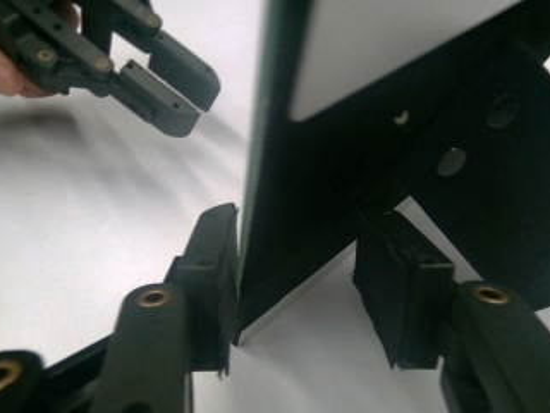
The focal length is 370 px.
Checking: how far is the surface at <250, 353> from the surface at <145, 317> (centimetres)? Answer in JSON.
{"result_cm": 10.0}
Checking: how far is the surface at <67, 212> from the surface at <121, 197> (centimetres)? Answer in JSON.
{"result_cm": 2.9}
Checking: how far is the surface at <538, 73> from the surface at <57, 234> (centimetres)? Answer in JSON.
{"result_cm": 21.7}
distance from camera to the surface at <67, 212> (centimetres)? Answer in JSON.
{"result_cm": 20.4}
What's the depth of the surface at <79, 215> in this frame (centimetres)? Answer in JSON.
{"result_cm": 20.2}
